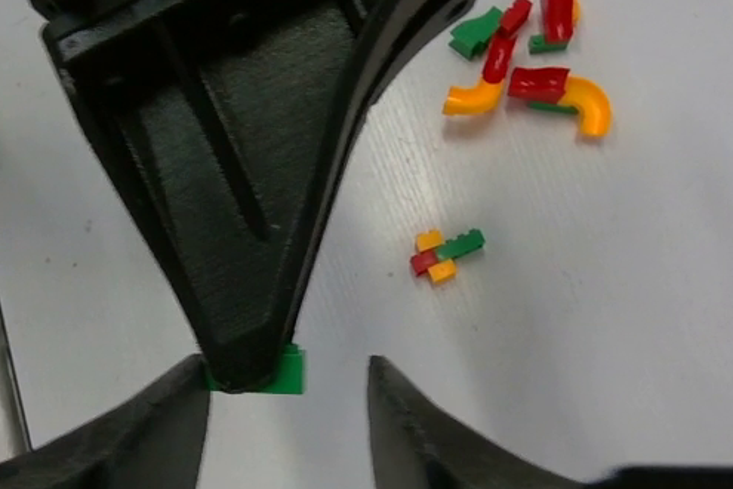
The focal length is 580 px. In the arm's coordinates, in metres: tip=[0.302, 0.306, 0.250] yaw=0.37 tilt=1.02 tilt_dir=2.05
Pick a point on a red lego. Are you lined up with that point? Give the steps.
Red lego: pixel (535, 85)
Where the gripper would land, going straight down: (287, 368)
Error right in the picture ~ 0.111 m
Error up in the picture ~ 0.179 m
Picture right, in the arm's axes = (cos(yaw), sin(yaw)) = (cos(0.37), sin(0.37)) = (0.932, 0.362)
Picture up, in the arm's axes = (-sin(yaw), cos(yaw)) = (-0.362, 0.932)
Move = error right * picture right + error up * picture up = 0.111 * (0.932, 0.362) + 0.179 * (-0.362, 0.932) = (0.039, 0.207) m
Target = tip + move = (0.302, 0.306) + (0.039, 0.207) = (0.341, 0.513) m
Distance to move = sqrt(0.039**2 + 0.207**2) = 0.211 m
Lined up (within 0.02 m)? 0.211 >= 0.02, so no
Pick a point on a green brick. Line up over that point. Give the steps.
Green brick: pixel (471, 240)
Where the gripper would land, going straight down: (287, 368)
Error right in the picture ~ 0.070 m
Error up in the picture ~ 0.083 m
Picture right, in the arm's axes = (cos(yaw), sin(yaw)) = (cos(0.37), sin(0.37)) = (0.932, 0.362)
Picture up, in the arm's axes = (-sin(yaw), cos(yaw)) = (-0.362, 0.932)
Move = error right * picture right + error up * picture up = 0.070 * (0.932, 0.362) + 0.083 * (-0.362, 0.932) = (0.035, 0.103) m
Target = tip + move = (0.302, 0.306) + (0.035, 0.103) = (0.337, 0.409) m
Distance to move = sqrt(0.035**2 + 0.103**2) = 0.109 m
Lined up before moving (within 0.02 m)? 0.109 >= 0.02, so no
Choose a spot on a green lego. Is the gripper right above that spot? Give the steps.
Green lego: pixel (471, 36)
Where the gripper would land, going straight down: (287, 368)
Error right in the picture ~ 0.075 m
Error up in the picture ~ 0.220 m
Picture right, in the arm's axes = (cos(yaw), sin(yaw)) = (cos(0.37), sin(0.37)) = (0.932, 0.362)
Picture up, in the arm's axes = (-sin(yaw), cos(yaw)) = (-0.362, 0.932)
Move = error right * picture right + error up * picture up = 0.075 * (0.932, 0.362) + 0.220 * (-0.362, 0.932) = (-0.010, 0.232) m
Target = tip + move = (0.302, 0.306) + (-0.010, 0.232) = (0.292, 0.538) m
Distance to move = sqrt((-0.010)**2 + 0.232**2) = 0.232 m
Lined up (within 0.02 m)? 0.232 >= 0.02, so no
